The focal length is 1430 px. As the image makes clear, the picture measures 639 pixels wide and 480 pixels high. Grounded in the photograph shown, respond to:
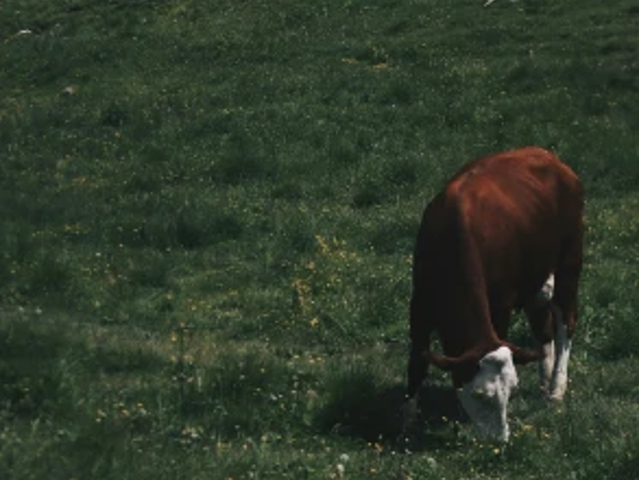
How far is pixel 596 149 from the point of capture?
79.9 feet

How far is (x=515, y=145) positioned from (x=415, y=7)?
8913 mm

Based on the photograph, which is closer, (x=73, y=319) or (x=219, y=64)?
(x=73, y=319)

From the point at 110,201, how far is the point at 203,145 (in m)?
3.46

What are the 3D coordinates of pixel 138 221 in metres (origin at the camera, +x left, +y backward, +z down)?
(2.69, -21.47, -0.28)

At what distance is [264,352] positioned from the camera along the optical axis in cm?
1616

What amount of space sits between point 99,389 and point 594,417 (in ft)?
16.3

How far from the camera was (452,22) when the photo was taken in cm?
3209

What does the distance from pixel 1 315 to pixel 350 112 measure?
12.4 meters

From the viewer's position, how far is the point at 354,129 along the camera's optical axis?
85.4 ft

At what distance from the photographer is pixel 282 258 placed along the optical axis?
20.2 metres

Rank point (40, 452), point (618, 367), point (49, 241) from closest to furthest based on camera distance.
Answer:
point (40, 452)
point (618, 367)
point (49, 241)

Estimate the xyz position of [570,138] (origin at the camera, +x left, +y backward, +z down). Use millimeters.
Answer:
(-4404, -24898, -1780)

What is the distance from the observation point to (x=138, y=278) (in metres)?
19.4

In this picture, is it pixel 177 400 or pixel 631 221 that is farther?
pixel 631 221

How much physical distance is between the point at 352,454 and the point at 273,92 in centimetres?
1685

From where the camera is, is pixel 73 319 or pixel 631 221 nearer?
pixel 73 319

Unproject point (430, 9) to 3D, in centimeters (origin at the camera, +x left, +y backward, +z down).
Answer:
(-258, -3295, -533)

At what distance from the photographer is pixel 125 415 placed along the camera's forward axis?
12.7 m

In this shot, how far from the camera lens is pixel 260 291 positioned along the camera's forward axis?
18.9 m

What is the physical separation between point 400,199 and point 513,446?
9429 millimetres

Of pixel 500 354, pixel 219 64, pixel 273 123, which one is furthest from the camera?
pixel 219 64

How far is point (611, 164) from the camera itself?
78.4 ft
